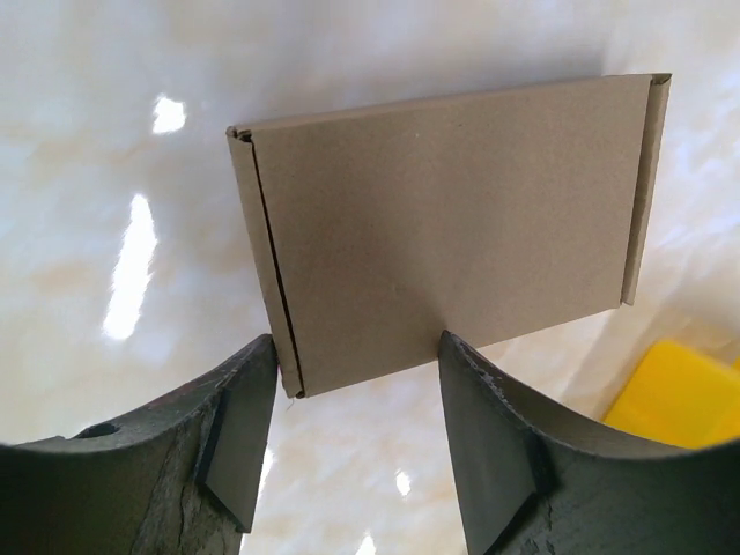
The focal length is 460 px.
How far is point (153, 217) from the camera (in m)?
0.14
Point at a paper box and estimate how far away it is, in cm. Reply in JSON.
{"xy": [481, 216], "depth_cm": 13.8}
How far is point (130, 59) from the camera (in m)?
0.12
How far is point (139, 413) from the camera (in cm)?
8.3
